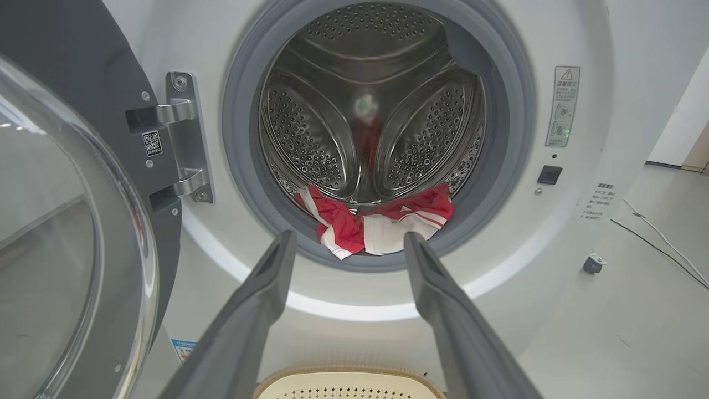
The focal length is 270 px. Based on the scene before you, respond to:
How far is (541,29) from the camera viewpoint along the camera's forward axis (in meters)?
0.226

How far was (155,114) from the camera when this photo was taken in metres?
0.224

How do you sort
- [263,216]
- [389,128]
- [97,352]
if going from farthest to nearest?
1. [389,128]
2. [263,216]
3. [97,352]

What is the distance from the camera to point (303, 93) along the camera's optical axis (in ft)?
1.868

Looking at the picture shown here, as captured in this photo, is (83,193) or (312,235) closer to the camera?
(83,193)

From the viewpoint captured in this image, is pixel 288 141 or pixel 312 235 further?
pixel 288 141

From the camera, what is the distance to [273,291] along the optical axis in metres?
0.078

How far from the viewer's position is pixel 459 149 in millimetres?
605

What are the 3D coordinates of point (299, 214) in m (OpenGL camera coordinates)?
(-0.074, 0.001, -0.363)

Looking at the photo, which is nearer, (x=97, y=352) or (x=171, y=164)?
(x=97, y=352)

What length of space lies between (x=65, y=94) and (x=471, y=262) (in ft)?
1.335

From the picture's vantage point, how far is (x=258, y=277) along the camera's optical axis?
0.262ft

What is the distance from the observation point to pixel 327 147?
0.617 m

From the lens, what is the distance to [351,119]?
57.9 cm

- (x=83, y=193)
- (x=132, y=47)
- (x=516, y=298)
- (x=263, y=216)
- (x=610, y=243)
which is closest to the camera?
(x=83, y=193)

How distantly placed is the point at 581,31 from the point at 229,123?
0.335 meters

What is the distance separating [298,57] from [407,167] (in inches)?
13.04

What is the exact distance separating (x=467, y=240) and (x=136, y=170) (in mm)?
347

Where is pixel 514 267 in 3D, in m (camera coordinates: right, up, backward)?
(0.203, -0.068, -0.340)

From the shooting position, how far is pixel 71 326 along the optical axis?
0.173 meters

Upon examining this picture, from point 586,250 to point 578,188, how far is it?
0.303 feet

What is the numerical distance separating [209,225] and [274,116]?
36.0cm

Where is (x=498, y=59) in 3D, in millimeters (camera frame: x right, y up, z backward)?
(128, 139, -234)
